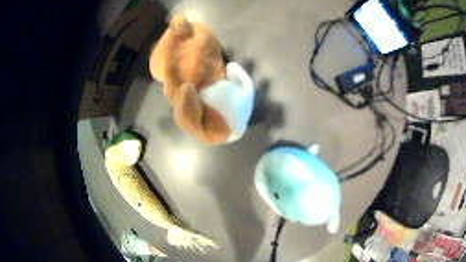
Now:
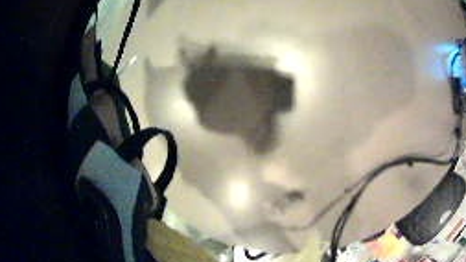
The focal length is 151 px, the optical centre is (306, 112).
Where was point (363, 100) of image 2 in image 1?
[201, 175]
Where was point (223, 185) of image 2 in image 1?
[169, 239]
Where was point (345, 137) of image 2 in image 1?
[205, 204]
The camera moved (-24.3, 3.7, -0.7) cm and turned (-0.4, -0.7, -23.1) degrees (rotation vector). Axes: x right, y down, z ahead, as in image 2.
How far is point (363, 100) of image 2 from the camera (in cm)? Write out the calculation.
Same point in image 1: (201, 175)
Lens distortion: too large to triangulate
Depth by eye ≈ 18.0 cm
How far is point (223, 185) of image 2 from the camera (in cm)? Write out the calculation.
Same point in image 1: (169, 239)
Lens distortion: too large to triangulate
Depth by eye ≈ 14.3 cm
